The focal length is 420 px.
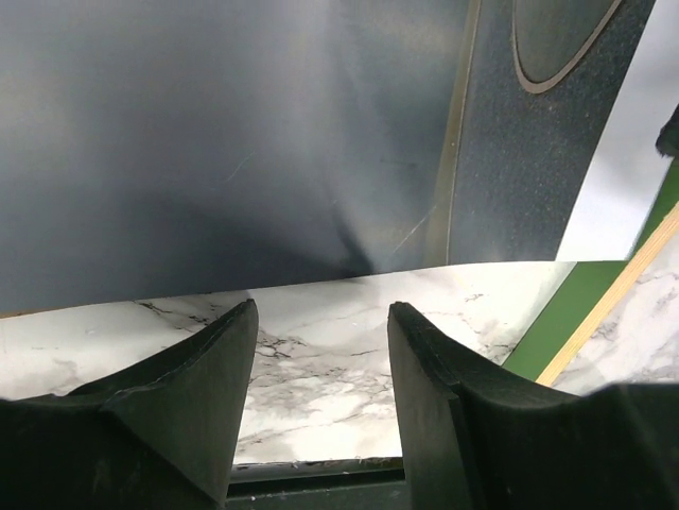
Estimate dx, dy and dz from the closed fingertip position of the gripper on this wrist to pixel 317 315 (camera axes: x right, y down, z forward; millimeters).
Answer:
(-3, 3, 16)

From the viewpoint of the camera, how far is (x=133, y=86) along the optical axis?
0.337 feet

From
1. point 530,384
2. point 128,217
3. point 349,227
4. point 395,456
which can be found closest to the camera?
point 530,384

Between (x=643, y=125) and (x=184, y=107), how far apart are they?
0.166 meters

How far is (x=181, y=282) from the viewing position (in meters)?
0.136

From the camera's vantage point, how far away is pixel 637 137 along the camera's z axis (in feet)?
0.528

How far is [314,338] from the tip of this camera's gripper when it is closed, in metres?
0.026

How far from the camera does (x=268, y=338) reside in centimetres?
16.3

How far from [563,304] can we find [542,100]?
0.350ft

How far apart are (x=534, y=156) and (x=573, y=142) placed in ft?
0.055

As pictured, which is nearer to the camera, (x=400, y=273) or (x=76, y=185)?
(x=76, y=185)

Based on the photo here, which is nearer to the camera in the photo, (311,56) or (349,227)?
(311,56)

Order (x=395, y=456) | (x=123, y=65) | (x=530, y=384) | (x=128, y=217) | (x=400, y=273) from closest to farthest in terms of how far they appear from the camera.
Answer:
(x=530, y=384), (x=123, y=65), (x=128, y=217), (x=400, y=273), (x=395, y=456)

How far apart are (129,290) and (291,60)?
0.282 feet

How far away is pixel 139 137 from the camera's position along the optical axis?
0.359 feet

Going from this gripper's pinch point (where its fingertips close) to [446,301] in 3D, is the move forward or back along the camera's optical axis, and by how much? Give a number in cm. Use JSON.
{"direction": "forward", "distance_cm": 3.7}

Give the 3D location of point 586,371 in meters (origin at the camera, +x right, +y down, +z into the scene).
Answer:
(0.159, 0.073, 0.269)

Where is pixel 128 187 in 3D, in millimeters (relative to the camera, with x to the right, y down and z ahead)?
(-60, -20, 116)

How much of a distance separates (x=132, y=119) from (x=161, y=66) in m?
0.016

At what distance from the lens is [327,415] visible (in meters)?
0.201

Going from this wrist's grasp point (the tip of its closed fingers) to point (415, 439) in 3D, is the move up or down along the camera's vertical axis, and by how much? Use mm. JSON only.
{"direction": "down", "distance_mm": 27}

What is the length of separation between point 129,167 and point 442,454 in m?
0.105

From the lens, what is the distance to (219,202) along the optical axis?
4.96 inches

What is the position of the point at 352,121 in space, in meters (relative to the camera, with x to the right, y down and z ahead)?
(0.003, -0.041, 0.124)

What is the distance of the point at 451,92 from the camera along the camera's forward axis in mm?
129

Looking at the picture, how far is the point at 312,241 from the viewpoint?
0.470 ft

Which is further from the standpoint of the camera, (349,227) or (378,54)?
(349,227)
